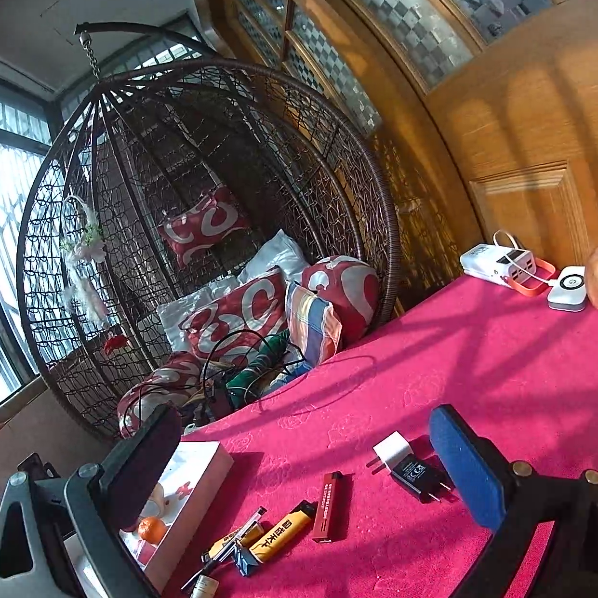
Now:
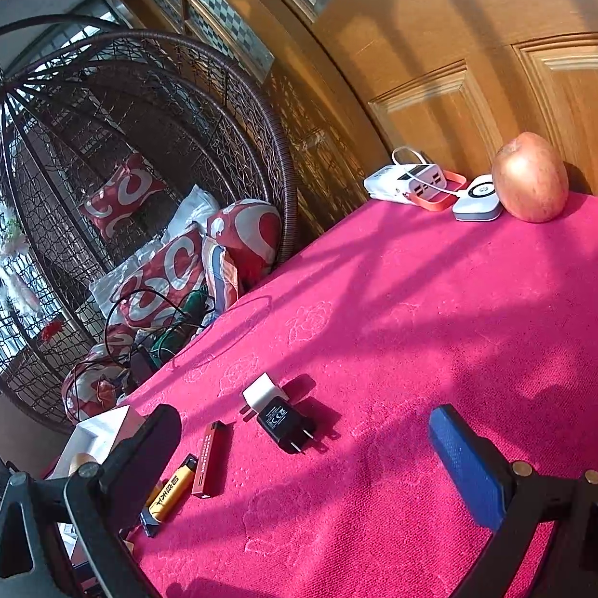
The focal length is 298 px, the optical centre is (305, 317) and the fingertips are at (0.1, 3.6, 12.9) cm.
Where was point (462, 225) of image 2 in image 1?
[553, 313]
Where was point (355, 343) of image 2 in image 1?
[471, 411]
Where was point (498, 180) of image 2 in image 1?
[590, 279]
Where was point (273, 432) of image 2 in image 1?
[413, 484]
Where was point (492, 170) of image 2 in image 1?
[581, 267]
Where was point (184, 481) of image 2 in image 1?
[298, 525]
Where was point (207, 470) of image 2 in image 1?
[330, 516]
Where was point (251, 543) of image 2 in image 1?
[382, 581]
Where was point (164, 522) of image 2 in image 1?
[267, 563]
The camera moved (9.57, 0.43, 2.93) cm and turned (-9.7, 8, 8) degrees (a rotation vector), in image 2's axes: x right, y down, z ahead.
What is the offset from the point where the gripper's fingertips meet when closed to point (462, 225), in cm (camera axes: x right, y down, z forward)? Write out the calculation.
In image 1: (553, 313)
Lens distortion: too large to triangulate
Estimated depth ≈ 28.3 cm
Right of the camera ≈ 17.3 cm
Down from the camera ≈ -10.2 cm
From the fingertips = (right, down, depth) - fingertips = (17.3, -10.2, 28.3) - (0.1, 3.6, 12.9) = (17.2, -13.8, 15.4) cm
Is that point where the fingertips would close? no
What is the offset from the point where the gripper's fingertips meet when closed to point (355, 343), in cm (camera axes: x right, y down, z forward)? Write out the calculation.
In image 1: (471, 411)
Lens distortion: too large to triangulate
Estimated depth ≈ 25.7 cm
Right of the camera = (x - centre x) × depth / focal length = (355 - 305) × 25.7 / 298 = 4.3 cm
Down from the camera = (y - centre y) × depth / focal length = (343 - 317) × 25.7 / 298 = 2.2 cm
From the fingertips = (right, down, depth) - fingertips = (4.3, 2.2, 25.7) - (0.1, 3.6, 12.9) = (4.2, -1.4, 12.8) cm
Is that point where the fingertips would close? no
